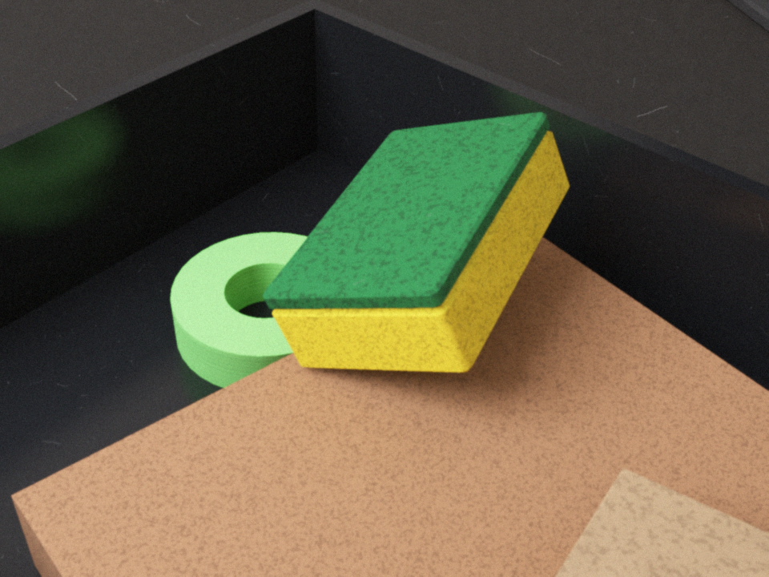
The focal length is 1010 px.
The distance from the camera to the sponge at (422, 248) is 294 mm.
The distance of the sponge at (422, 248) from the spot at pixel (729, 432) is about 110 mm.
The distance separating the spot at pixel (108, 44) and the spot at pixel (728, 407) is roughly 407 mm.
Comparing how far the spot at pixel (106, 319) and the spot at pixel (728, 407) are from the camera, the farther is the spot at pixel (106, 319).
